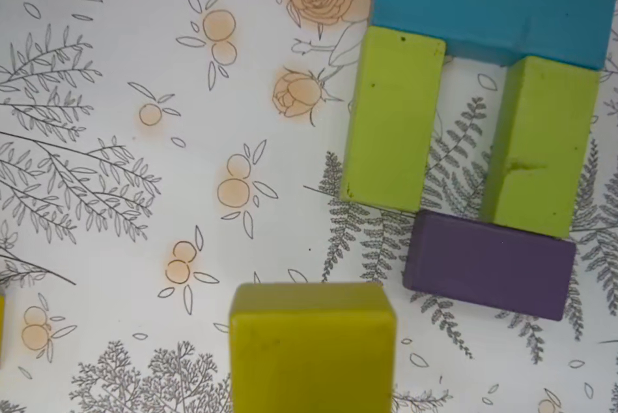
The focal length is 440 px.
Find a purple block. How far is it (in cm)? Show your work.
Location: (489, 266)
Edges: (409, 247), (570, 282)
Span in pixels = √((570 - 409)² + (282 - 247)²) = 165 px
Physical span ≈ 6.3 cm
Distance = focal length · physical span / span in pixels = 440 · 6.3 / 165 = 16.8 cm
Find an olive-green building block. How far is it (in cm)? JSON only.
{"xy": [312, 381], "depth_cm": 7.7}
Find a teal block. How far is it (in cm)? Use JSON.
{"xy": [491, 12], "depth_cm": 16.1}
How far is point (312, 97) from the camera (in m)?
0.17
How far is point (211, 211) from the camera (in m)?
0.17
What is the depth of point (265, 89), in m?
0.17
